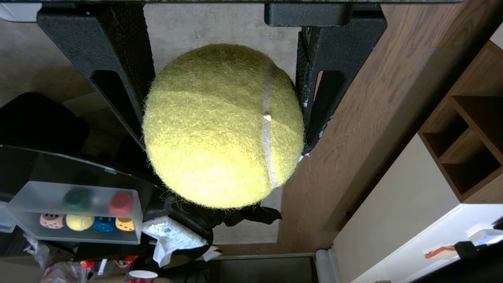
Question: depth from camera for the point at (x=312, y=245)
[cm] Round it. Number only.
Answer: 212

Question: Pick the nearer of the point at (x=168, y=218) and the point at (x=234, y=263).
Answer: point at (x=168, y=218)

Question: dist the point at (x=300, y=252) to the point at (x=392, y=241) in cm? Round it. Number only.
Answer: 128

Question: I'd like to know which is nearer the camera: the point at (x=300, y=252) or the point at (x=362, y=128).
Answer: point at (x=362, y=128)

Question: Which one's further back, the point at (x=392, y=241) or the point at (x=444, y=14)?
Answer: point at (x=392, y=241)

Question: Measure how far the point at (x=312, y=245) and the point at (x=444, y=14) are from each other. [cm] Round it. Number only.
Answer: 185

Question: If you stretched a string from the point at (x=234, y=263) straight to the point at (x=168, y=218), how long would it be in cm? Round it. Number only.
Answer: 187

